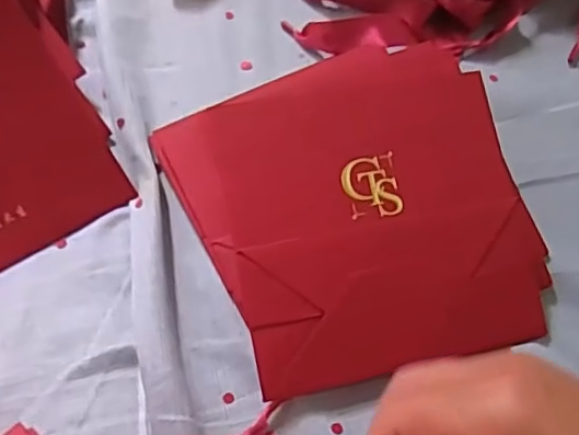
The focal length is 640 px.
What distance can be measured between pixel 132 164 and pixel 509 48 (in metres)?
0.237

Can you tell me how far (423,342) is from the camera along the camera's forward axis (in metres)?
0.282

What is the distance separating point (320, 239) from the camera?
29.9 cm

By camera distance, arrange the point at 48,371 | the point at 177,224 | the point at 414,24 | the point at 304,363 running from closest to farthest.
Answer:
the point at 304,363 < the point at 48,371 < the point at 177,224 < the point at 414,24

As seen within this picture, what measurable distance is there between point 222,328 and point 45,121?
14.0 cm

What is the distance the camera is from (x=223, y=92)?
0.402 metres

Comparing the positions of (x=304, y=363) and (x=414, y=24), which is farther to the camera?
(x=414, y=24)

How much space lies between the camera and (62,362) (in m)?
0.321

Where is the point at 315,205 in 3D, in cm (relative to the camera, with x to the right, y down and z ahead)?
(1.3, -0.6, 30.5)

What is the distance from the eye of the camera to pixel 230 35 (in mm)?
418

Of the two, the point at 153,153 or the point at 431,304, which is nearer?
the point at 431,304

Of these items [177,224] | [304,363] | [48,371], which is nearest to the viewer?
[304,363]

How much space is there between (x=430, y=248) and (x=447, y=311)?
0.102ft

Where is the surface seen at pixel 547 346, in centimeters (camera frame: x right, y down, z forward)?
(12.7, 6.4, 30.2)

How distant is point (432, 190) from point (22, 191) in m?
0.207

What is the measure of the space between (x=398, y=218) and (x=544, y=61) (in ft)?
0.546

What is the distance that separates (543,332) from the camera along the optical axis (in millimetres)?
296

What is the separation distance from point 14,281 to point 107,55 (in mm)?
142

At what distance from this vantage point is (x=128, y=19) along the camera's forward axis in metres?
0.424

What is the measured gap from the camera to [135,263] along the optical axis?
32.9 centimetres

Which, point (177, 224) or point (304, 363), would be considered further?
point (177, 224)

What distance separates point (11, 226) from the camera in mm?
349

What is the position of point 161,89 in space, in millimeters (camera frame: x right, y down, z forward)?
(-75, -77, 405)
